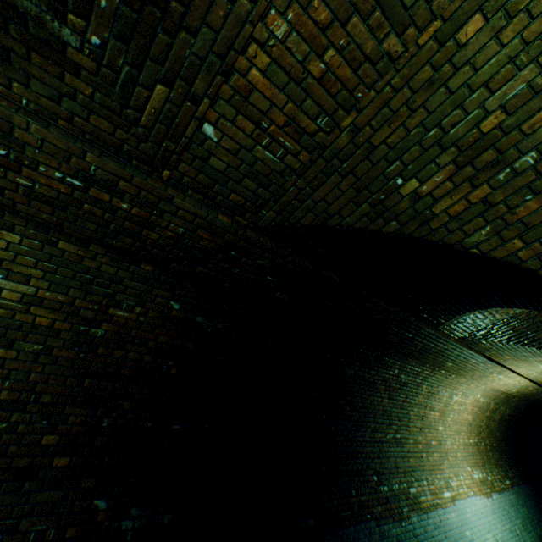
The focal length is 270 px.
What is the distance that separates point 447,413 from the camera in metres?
7.89

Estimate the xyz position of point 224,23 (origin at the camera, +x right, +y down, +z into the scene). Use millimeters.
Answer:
(-255, -1369, 1498)

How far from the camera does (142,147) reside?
1942 millimetres

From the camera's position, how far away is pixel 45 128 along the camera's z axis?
5.68 ft

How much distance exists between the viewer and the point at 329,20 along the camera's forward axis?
156 centimetres

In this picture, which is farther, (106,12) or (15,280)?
(15,280)

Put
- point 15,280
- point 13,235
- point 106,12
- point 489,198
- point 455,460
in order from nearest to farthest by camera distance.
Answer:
point 106,12
point 489,198
point 13,235
point 15,280
point 455,460

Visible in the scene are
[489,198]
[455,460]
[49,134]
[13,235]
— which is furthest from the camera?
[455,460]

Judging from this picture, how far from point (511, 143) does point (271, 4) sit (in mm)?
1798

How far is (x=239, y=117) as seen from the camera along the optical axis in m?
1.90

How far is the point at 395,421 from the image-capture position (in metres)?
6.39

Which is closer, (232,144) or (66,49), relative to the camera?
(66,49)

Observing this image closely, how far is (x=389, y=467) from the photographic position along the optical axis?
591 cm

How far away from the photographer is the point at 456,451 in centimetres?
803

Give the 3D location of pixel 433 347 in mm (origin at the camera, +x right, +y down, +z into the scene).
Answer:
(3130, 1479, 5230)

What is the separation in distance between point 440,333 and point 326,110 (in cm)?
458

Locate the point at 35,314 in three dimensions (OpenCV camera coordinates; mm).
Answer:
(-2303, 426, 2646)

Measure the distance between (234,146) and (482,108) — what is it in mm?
1725

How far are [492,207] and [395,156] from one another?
816mm

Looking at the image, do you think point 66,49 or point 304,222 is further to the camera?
point 304,222

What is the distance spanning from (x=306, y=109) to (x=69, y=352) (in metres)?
3.24

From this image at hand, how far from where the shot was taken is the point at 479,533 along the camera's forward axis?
6.80 metres

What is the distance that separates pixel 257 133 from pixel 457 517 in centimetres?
956
